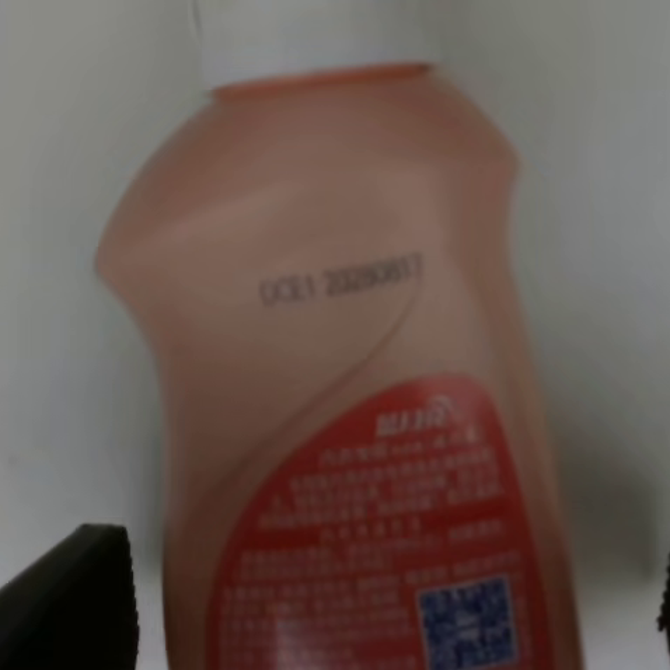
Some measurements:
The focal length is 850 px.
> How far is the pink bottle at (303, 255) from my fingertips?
Something like 2.1in.
